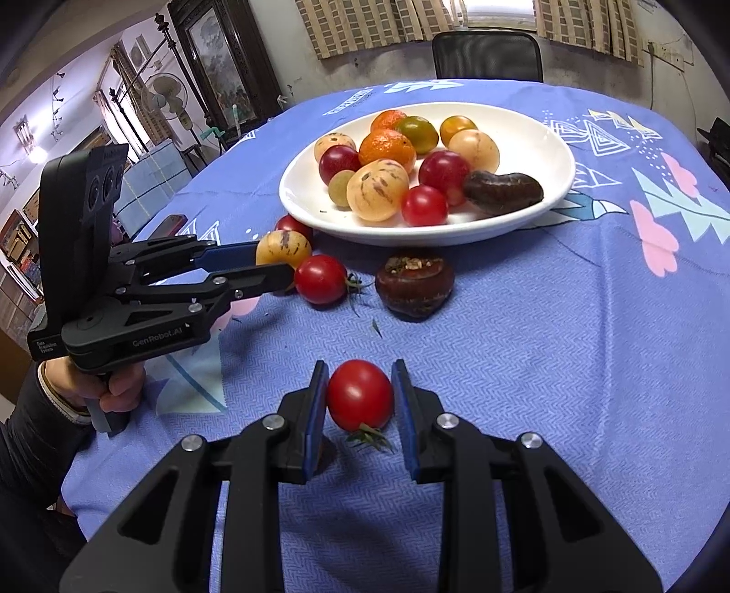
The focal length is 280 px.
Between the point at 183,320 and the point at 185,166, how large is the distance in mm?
1228

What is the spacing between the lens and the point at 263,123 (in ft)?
4.391

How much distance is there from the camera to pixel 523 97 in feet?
1.025

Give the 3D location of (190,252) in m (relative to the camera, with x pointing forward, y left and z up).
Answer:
(0.171, 0.122, 0.032)

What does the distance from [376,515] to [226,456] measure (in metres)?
0.068

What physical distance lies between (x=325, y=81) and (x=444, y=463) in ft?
5.635

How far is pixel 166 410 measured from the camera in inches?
5.82

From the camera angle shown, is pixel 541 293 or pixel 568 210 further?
pixel 568 210

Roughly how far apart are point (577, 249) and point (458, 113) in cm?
22.1

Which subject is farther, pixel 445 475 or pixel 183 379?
pixel 183 379

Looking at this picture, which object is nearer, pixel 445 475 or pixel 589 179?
pixel 445 475

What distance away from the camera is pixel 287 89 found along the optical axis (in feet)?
4.329

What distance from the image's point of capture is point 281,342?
0.165 meters

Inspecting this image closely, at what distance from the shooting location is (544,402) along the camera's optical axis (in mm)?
99

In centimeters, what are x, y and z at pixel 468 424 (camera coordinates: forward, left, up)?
(7.1, -3.1, -3.7)

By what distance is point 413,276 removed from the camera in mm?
138

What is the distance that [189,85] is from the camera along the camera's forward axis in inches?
49.17
